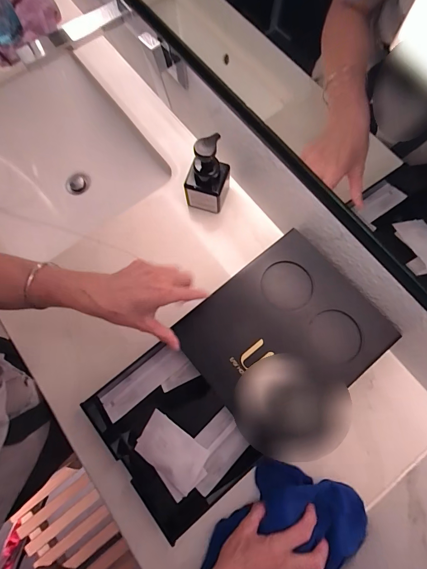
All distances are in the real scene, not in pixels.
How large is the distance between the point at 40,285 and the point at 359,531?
1.698 feet

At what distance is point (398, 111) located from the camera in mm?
578

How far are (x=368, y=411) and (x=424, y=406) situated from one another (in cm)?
9.1

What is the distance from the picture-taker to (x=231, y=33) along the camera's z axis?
31.55 inches

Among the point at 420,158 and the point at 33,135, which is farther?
the point at 33,135

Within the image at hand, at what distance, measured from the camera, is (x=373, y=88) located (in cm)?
56.5

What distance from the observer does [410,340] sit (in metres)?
0.53

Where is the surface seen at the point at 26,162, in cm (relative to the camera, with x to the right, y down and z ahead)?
(-46.2, -30.1, 75.4)

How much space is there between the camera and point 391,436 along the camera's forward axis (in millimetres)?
481

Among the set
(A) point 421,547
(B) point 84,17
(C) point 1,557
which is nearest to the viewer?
(A) point 421,547

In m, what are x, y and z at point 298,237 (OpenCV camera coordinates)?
(0.138, -0.076, 0.497)

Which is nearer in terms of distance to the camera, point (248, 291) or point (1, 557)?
point (248, 291)

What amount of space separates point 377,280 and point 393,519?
31.6cm

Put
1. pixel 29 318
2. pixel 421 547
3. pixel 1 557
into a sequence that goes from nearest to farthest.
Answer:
1. pixel 421 547
2. pixel 29 318
3. pixel 1 557

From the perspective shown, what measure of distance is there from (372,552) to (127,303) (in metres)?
0.43

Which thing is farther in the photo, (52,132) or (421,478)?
(52,132)

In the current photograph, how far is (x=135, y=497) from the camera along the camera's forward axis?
460 millimetres

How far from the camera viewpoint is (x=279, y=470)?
455 mm

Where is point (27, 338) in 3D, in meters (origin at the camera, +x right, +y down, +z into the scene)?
(-0.318, 0.092, 0.522)

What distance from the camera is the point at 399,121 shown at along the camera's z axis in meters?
0.60

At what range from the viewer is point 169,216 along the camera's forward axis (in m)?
0.60

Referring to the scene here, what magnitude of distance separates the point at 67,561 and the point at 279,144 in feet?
3.17

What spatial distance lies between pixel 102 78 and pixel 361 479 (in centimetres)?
93.1
